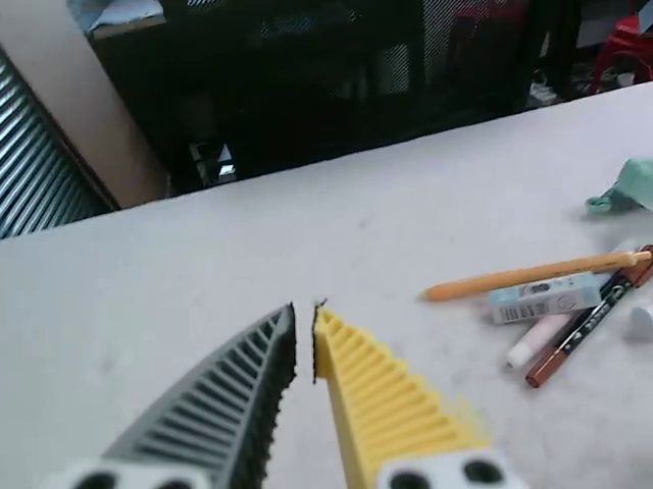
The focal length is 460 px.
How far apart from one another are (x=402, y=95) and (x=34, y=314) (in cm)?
47.3

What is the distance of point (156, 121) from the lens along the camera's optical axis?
1.452 m

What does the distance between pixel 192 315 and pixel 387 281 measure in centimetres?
14.8

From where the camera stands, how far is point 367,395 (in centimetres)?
10.1

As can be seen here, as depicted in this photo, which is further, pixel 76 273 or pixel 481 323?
pixel 76 273

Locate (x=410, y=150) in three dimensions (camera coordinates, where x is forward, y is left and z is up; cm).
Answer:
(47.8, -8.7, 9.6)

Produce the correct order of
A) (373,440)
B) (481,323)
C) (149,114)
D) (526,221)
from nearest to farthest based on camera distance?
(373,440)
(481,323)
(526,221)
(149,114)

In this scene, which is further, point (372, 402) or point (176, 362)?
point (176, 362)

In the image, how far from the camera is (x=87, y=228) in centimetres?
47.4

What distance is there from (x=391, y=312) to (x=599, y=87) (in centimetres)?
171.1

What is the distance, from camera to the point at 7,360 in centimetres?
34.7

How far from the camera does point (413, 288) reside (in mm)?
326

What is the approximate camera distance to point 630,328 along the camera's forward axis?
0.269 metres

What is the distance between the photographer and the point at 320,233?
1.300ft

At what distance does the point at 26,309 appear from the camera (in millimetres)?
391

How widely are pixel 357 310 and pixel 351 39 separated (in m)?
0.344

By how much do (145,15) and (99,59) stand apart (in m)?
0.198

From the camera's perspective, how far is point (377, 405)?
3.84 inches

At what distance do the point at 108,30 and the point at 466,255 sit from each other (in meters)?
1.343

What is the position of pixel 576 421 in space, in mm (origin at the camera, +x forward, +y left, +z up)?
(233, -126, -90)

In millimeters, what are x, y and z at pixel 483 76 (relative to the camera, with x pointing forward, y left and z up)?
(600, -203, 216)

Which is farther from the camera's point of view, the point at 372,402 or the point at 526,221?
the point at 526,221

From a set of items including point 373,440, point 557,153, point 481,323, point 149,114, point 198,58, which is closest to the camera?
point 373,440
